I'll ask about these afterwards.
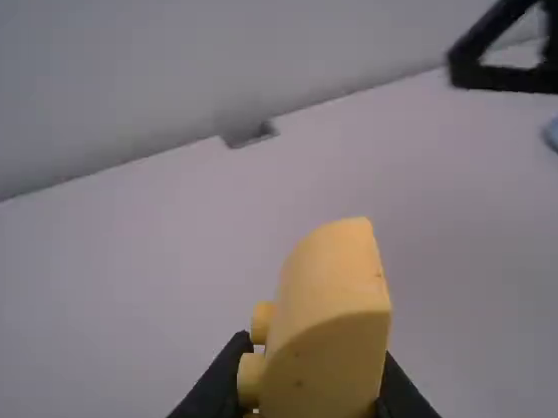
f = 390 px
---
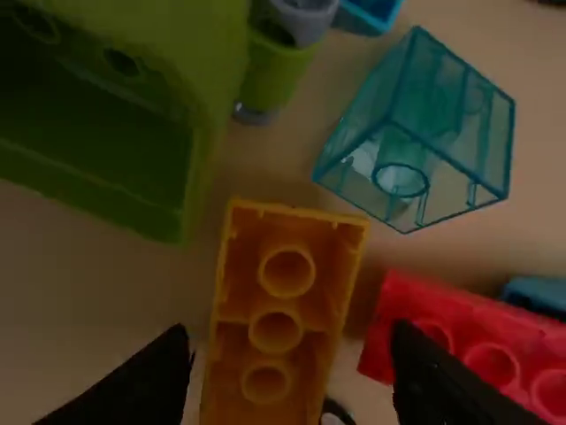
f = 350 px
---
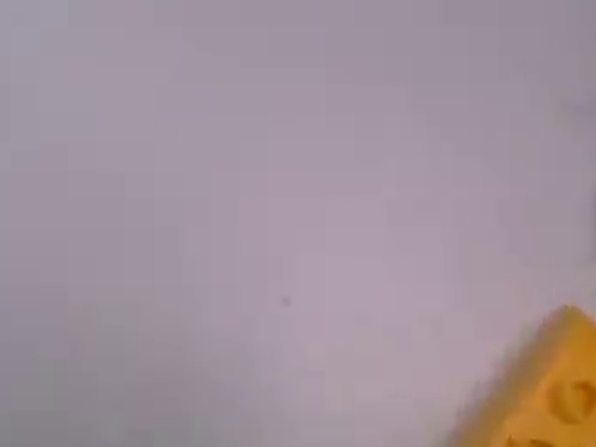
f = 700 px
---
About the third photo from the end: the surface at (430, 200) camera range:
16.8 inches.
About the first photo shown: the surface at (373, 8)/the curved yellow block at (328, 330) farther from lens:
The surface at (373, 8).
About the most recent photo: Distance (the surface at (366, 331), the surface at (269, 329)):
0.9 inches.
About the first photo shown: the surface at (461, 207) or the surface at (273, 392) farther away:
The surface at (461, 207).
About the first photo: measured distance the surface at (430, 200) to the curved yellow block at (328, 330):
15.8 inches.
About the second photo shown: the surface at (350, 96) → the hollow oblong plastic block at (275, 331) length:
2.5 inches.
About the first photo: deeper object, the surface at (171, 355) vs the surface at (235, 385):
The surface at (171, 355).
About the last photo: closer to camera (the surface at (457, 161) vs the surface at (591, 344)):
The surface at (591, 344).
